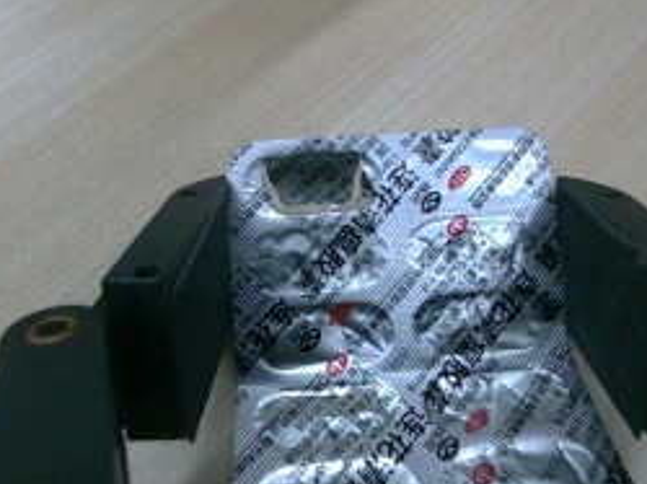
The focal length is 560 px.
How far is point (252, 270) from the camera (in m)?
0.09
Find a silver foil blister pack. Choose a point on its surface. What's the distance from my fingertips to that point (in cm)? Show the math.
Where the fingertips would meet: pixel (403, 213), depth ≈ 11.2 cm
Silver foil blister pack: pixel (410, 389), depth ≈ 8.3 cm
Ahead = object depth - fingertip depth = 8.3 - 11.2 = -2.9 cm
Right of the fingertips ≈ -0.2 cm
Down from the fingertips ≈ 2.4 cm
Distance = sqrt(ahead^2 + right^2 + down^2) = sqrt((-2.9)^2 + (-0.2)^2 + 2.4^2) = 3.8 cm
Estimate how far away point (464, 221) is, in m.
0.09
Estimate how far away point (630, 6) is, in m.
0.14
